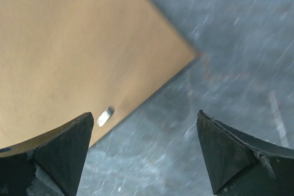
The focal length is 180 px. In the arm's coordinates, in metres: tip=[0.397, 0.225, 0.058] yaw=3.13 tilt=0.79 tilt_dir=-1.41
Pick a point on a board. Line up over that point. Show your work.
Board: pixel (52, 56)
Spot straight below the gripper: (152, 105)
Offset right in the image ≈ -0.102 m
Offset up in the image ≈ 0.052 m
Image right, in the arm's axes = (cos(yaw), sin(yaw)) = (cos(3.13), sin(3.13)) = (-1.000, 0.012)
Image up, in the arm's axes = (-sin(yaw), cos(yaw)) = (-0.012, -1.000)
Move = offset right * image right + offset up * image up = -0.102 * (-1.000, 0.012) + 0.052 * (-0.012, -1.000) = (0.101, -0.053) m
Target = tip + move = (0.397, 0.225) + (0.101, -0.053) = (0.498, 0.172) m
Distance to move = sqrt(0.101^2 + (-0.053)^2) = 0.114 m
Lined up before moving (within 0.02 m)? 0.114 >= 0.02, so no
